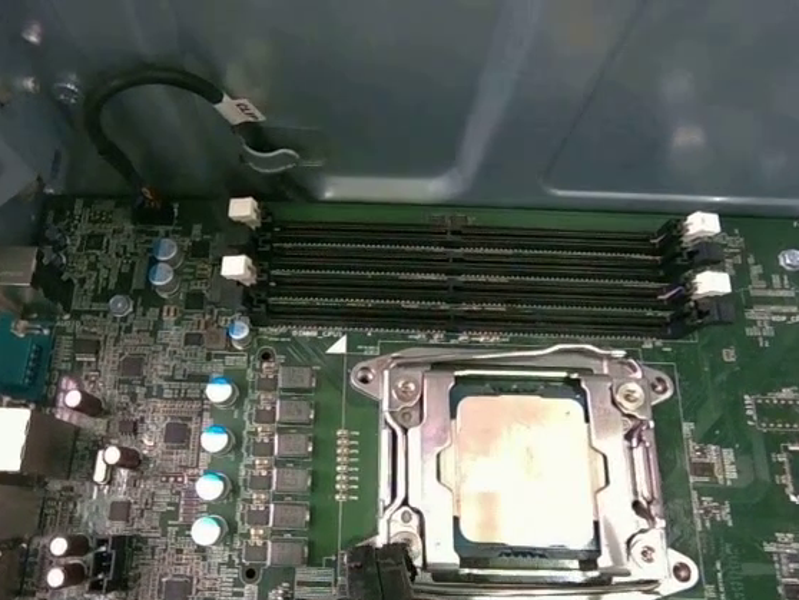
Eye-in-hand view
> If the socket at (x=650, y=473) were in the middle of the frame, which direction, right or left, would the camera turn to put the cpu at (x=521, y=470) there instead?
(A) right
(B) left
B
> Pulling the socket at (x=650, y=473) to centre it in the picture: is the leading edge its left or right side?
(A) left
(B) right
A
